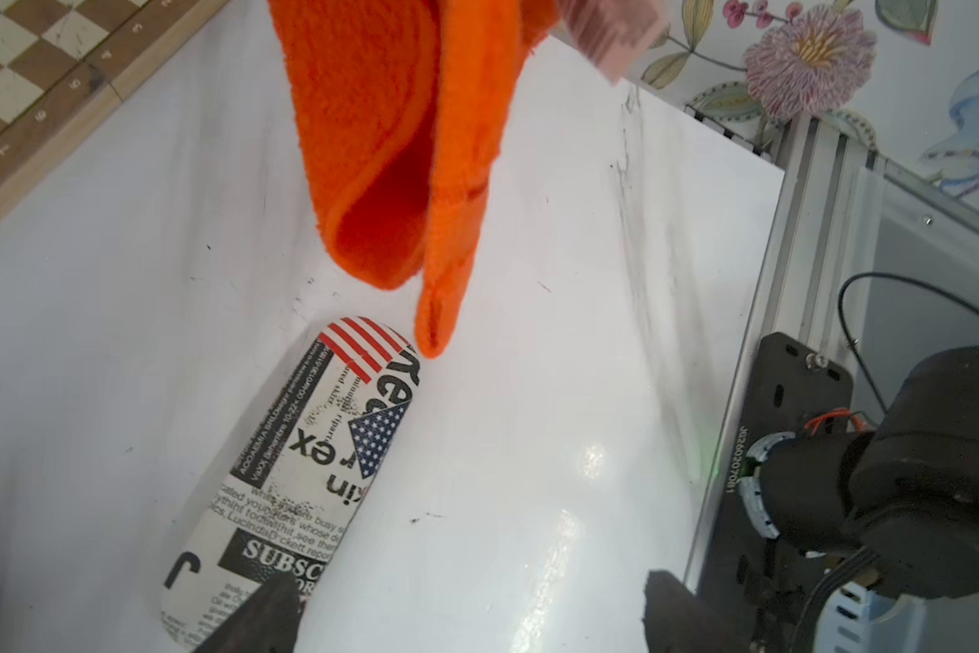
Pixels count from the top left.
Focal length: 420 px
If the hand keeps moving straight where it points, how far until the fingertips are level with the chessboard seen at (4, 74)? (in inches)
Looks like 8.5 in.
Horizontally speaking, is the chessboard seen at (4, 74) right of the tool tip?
Nope.
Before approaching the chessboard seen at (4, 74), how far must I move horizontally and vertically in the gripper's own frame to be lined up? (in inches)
It's 10.4 in left and 4.6 in up.
